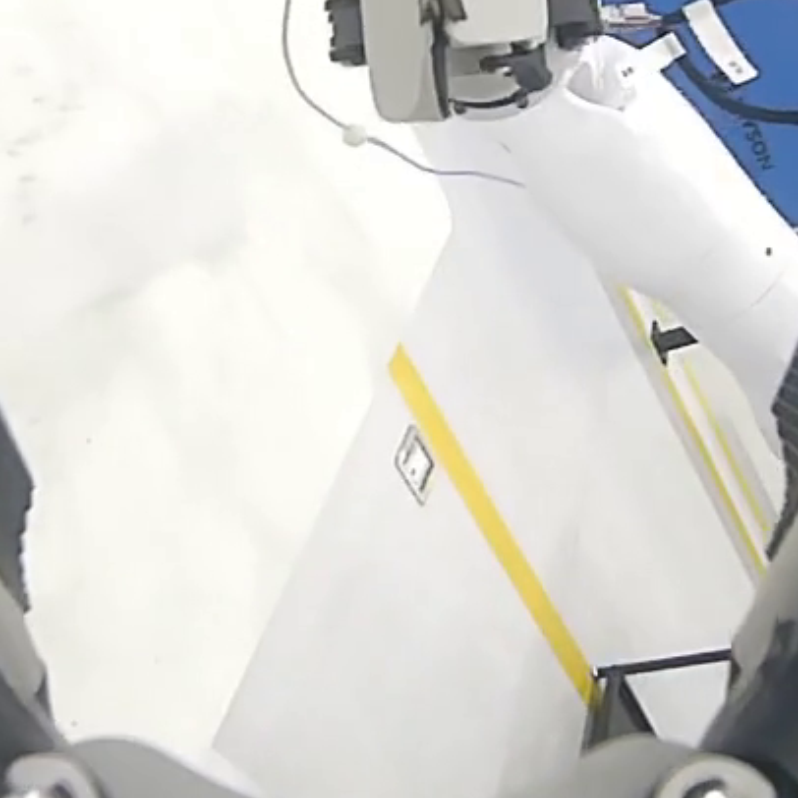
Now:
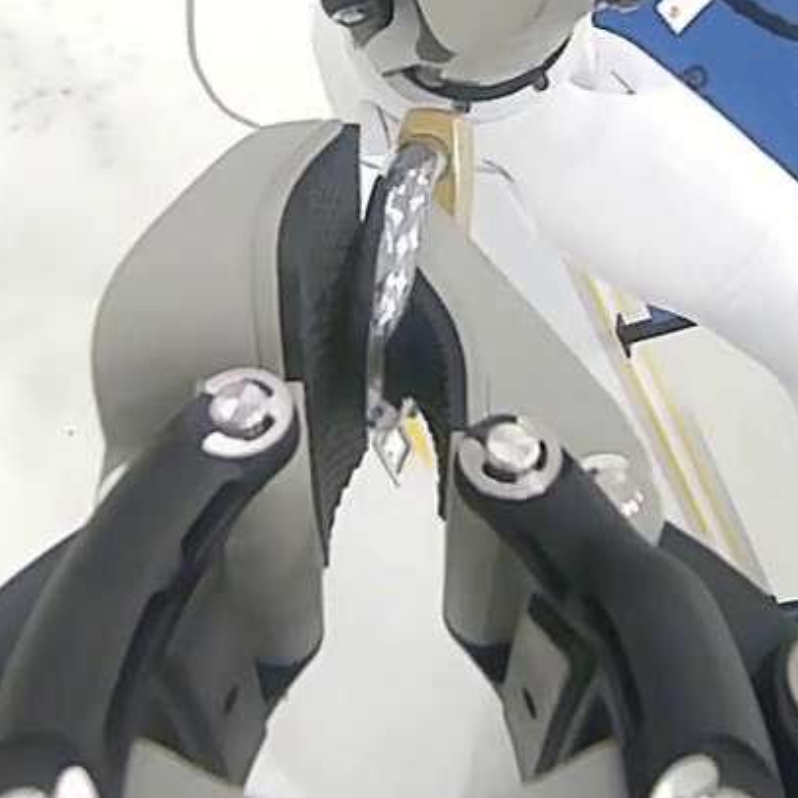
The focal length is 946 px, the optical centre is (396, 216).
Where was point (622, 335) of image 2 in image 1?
[657, 343]
